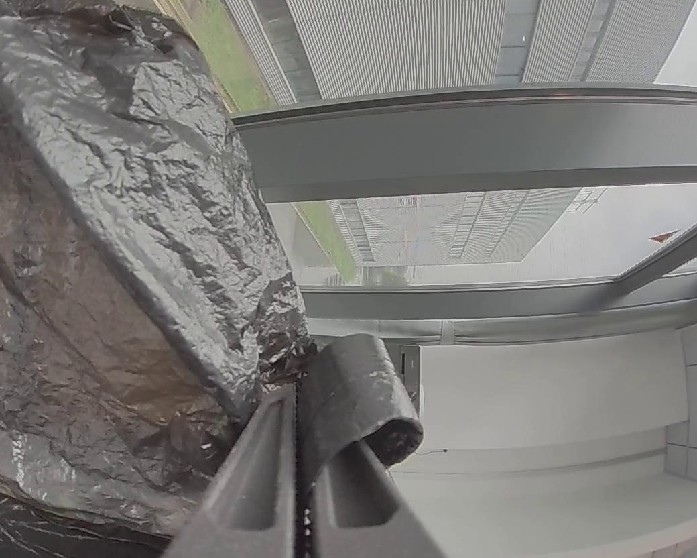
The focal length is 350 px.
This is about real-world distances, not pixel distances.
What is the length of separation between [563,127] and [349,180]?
0.38 metres

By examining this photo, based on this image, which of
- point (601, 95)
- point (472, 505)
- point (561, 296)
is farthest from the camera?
point (472, 505)

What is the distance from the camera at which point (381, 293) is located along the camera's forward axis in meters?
1.99

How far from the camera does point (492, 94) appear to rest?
549mm

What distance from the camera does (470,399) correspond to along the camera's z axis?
2.26m

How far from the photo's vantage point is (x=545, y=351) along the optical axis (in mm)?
2257

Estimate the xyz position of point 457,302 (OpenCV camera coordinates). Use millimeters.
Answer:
(610, 138, 1962)

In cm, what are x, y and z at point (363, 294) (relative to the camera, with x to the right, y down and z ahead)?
(8.6, 9.0, 199.8)

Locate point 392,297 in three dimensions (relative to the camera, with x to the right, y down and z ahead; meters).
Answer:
(0.246, 0.105, 1.982)

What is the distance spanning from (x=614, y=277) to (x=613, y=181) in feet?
5.78

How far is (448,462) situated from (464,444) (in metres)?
0.25

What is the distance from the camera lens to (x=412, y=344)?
2.12 meters

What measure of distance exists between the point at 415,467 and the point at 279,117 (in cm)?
261.3

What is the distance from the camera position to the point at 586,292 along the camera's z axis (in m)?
1.88

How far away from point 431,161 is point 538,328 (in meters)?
2.06

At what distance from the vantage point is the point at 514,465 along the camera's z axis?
240.9 centimetres

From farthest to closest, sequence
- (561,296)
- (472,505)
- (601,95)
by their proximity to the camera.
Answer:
(472,505) → (561,296) → (601,95)

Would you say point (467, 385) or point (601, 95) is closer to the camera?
point (601, 95)

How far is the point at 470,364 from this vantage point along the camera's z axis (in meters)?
2.24

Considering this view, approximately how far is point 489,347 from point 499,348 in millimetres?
72

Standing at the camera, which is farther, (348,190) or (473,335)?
(473,335)

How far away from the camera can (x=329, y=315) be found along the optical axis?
2.03 meters

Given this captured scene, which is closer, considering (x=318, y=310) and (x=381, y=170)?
(x=381, y=170)
